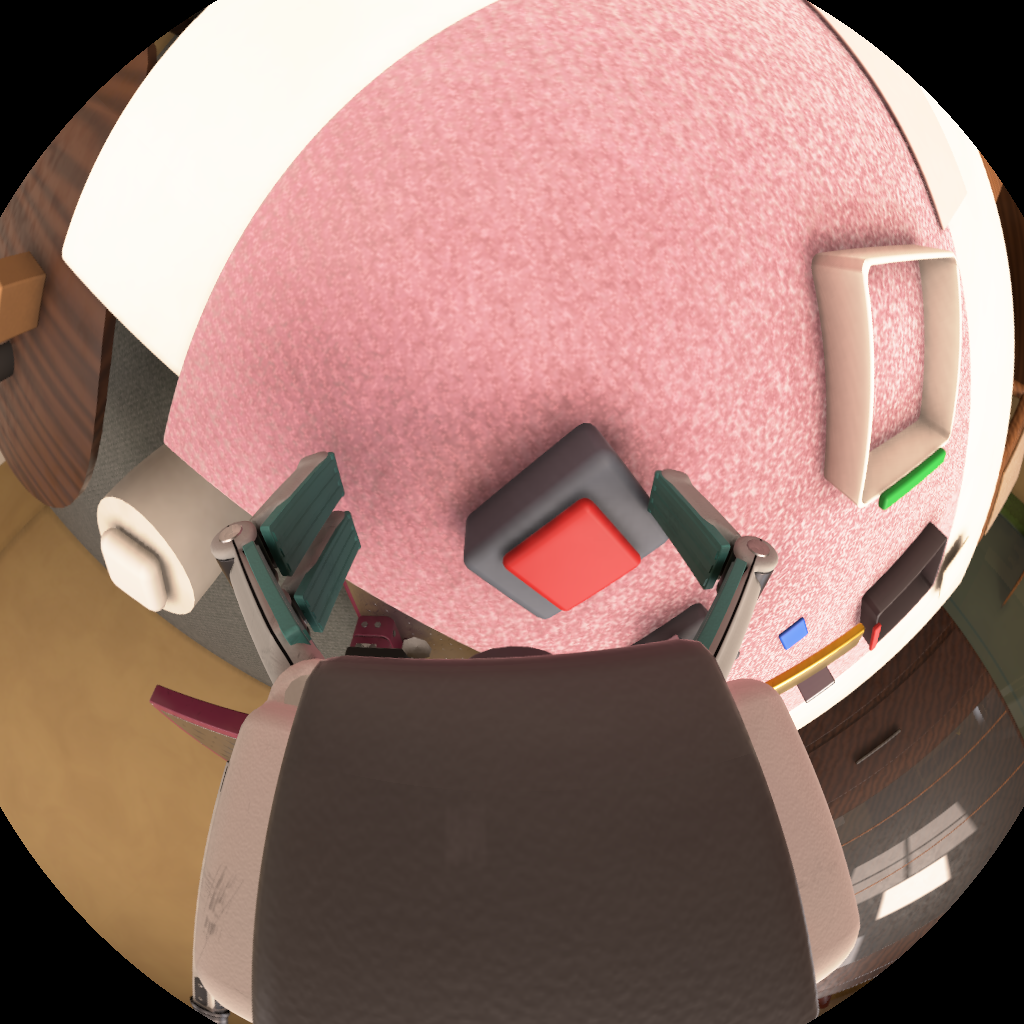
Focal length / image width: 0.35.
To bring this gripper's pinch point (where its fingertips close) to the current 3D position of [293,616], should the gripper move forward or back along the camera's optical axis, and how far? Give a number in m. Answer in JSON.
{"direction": "back", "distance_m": 0.077}

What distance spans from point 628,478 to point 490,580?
0.074 meters

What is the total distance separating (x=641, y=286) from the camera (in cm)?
11.9

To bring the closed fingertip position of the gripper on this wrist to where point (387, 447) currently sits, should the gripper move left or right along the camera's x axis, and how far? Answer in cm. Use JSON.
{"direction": "left", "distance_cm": 5.2}

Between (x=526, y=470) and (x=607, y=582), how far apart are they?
2.43 inches

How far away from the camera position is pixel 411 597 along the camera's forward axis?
207mm

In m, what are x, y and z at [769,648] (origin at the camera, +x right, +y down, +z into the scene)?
(0.277, 0.147, 0.293)

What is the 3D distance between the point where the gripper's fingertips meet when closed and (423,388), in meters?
0.056

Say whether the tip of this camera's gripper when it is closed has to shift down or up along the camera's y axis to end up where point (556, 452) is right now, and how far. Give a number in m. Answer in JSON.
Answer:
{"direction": "up", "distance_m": 0.019}

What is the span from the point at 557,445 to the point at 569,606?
0.073 metres

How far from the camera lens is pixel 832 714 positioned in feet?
3.313

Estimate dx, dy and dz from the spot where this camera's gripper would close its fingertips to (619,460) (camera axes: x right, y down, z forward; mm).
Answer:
(45, -13, -2)

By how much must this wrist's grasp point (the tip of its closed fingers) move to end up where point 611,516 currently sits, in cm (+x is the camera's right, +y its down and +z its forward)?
(4.4, 0.9, 0.7)

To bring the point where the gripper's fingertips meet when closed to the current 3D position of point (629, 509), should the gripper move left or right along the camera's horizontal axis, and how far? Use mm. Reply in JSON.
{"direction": "right", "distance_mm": 52}

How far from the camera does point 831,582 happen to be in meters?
0.244

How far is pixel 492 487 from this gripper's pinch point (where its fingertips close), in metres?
0.036

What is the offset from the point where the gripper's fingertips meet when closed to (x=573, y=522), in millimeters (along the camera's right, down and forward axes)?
(27, 11, -2)

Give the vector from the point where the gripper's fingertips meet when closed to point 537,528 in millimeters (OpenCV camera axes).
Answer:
(14, 13, 8)

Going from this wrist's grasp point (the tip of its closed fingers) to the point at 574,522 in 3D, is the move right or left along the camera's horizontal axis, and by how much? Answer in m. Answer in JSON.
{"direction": "right", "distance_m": 0.027}

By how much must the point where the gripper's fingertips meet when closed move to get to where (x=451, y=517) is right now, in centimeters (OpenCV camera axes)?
(-2.6, 0.9, 4.4)
